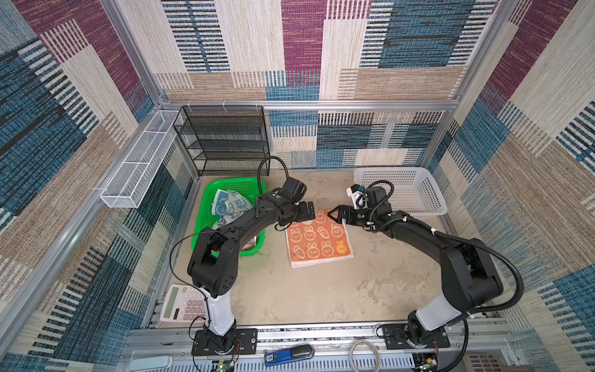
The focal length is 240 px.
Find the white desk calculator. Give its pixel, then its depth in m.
(182, 303), 0.806 m
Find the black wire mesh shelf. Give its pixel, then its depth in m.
(218, 140), 1.114 m
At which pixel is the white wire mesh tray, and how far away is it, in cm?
(129, 187), 71.6 cm
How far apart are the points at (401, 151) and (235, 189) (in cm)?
83.8
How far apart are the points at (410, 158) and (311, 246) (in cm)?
71.7
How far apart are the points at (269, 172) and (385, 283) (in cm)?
67.7
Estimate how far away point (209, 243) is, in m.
0.531
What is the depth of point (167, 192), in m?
1.003
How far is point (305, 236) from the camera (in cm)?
97.7
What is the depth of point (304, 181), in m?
1.187
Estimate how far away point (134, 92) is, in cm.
81.8
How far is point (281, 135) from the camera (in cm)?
111.0
